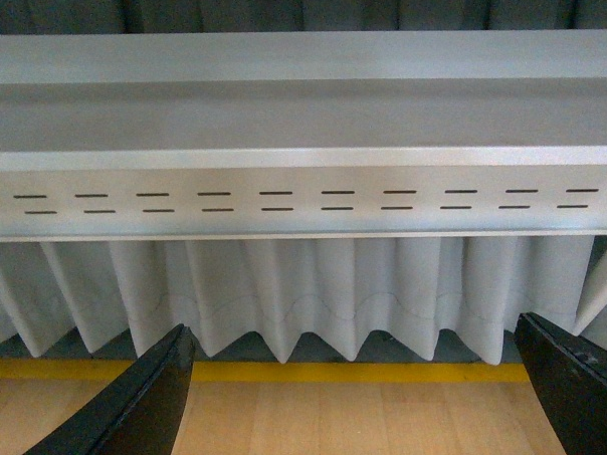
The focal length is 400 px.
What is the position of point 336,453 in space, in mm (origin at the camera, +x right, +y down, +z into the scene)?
(55, 383, 664)

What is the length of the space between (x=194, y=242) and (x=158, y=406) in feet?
2.007

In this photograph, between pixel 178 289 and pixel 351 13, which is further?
pixel 178 289

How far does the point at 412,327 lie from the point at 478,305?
0.126 metres

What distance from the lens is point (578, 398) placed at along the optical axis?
0.077 meters

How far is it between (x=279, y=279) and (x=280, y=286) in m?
0.017

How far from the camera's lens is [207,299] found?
73.6cm

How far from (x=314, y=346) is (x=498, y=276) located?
0.388m

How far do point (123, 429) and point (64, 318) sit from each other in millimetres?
889

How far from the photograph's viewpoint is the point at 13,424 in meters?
0.726

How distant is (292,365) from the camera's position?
0.830m

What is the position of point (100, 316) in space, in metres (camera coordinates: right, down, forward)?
(-0.404, 0.179, 0.791)

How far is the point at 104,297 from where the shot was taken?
2.575ft

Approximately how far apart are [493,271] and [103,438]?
0.714 metres

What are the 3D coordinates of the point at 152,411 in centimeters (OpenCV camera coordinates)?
(-3.1, 3.8, 8.1)

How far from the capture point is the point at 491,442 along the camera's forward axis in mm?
675

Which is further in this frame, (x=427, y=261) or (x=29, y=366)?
(x=29, y=366)

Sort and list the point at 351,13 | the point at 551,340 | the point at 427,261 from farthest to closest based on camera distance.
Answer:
the point at 427,261, the point at 351,13, the point at 551,340

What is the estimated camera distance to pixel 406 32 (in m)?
0.441

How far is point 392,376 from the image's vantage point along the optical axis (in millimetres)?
802

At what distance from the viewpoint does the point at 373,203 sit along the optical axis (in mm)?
606

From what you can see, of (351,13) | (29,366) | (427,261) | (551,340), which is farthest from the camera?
(29,366)
